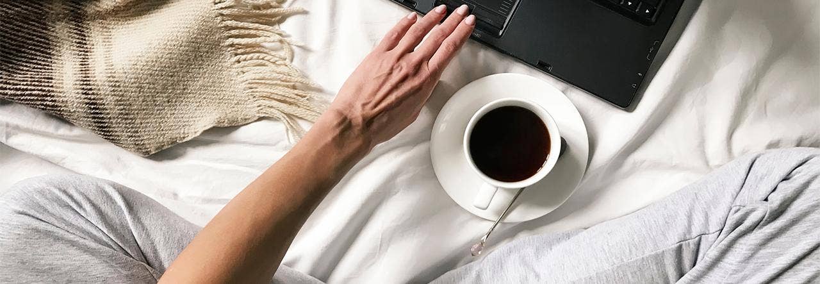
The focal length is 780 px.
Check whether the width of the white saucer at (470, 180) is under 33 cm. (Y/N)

Y

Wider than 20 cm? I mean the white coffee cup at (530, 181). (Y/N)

N

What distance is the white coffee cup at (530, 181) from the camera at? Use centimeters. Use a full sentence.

The camera sees the white coffee cup at (530, 181) at a depth of 69 cm.

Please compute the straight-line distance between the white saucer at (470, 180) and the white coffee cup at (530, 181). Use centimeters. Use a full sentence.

The white coffee cup at (530, 181) lies at a distance from the white saucer at (470, 180) of about 7 cm.

